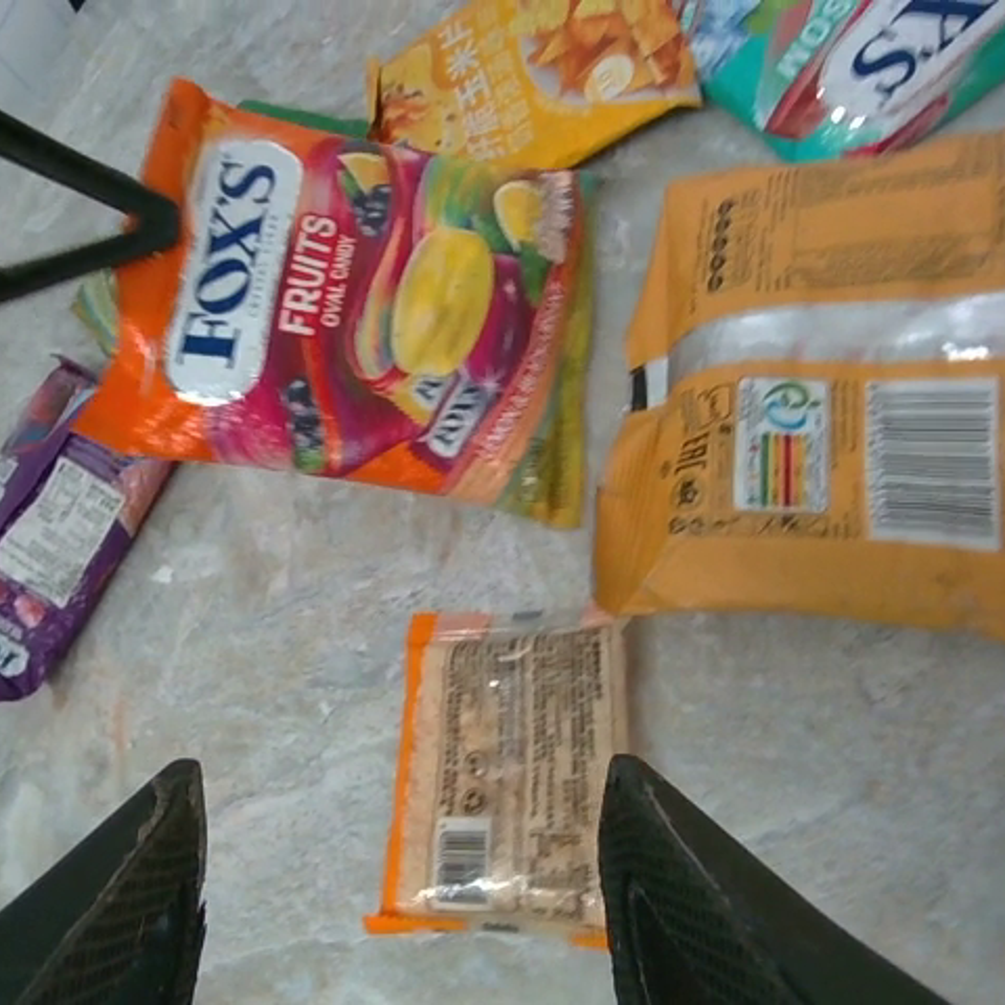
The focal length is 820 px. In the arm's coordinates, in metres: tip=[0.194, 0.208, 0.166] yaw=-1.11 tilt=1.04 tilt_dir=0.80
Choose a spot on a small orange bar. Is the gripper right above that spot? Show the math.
Small orange bar: at (518, 763)
Where the gripper would land: (694, 881)
Error right in the picture ≈ -0.042 m
Error up in the picture ≈ 0.032 m
Picture right, in the arm's axes = (cos(yaw), sin(yaw)) = (cos(-1.11), sin(-1.11)) = (0.445, -0.896)
Picture up, in the arm's axes = (-sin(yaw), cos(yaw)) = (0.896, 0.445)
Move = error right × picture right + error up × picture up = -0.042 × (0.445, -0.896) + 0.032 × (0.896, 0.445) = (0.010, 0.052) m
New position = tip + move = (0.194, 0.208) + (0.010, 0.052) = (0.204, 0.260) m
Length of the move = √(0.010² + 0.052²) = 0.053 m
Lined up (within 0.02 m)? 0.053 ≥ 0.02, so no
